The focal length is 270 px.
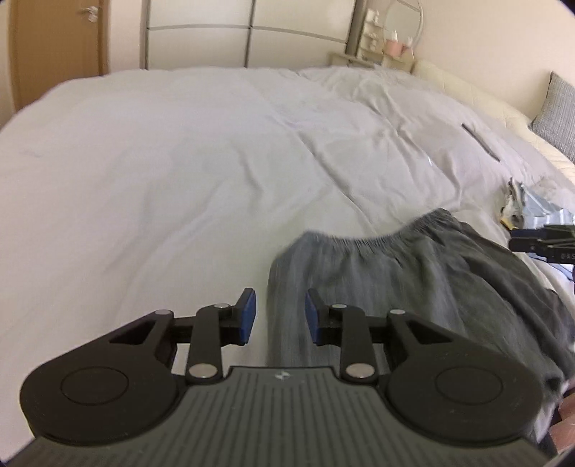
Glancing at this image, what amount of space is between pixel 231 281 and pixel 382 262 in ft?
0.496

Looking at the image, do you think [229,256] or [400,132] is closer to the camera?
[229,256]

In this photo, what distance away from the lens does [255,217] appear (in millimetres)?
338

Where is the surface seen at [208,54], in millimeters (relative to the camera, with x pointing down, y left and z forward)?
(-1348, 556, 1671)

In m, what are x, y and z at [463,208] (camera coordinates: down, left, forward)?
(-0.053, -0.378, 0.476)

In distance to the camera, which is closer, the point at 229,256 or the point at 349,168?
the point at 229,256

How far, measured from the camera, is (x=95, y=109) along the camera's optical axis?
1.498 ft

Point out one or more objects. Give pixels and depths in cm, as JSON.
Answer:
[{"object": "grey shorts", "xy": [413, 287], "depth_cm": 24.0}]

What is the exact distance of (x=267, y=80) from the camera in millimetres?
897

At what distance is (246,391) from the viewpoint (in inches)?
2.12

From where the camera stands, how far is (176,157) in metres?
0.407

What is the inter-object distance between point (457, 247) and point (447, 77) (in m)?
1.539

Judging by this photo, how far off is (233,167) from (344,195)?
7.26 inches

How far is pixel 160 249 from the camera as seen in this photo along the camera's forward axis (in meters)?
0.266

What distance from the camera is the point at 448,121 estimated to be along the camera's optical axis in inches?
26.64

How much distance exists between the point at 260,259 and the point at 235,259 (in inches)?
1.00

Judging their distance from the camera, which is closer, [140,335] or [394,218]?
[140,335]

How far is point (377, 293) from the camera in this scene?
238 millimetres
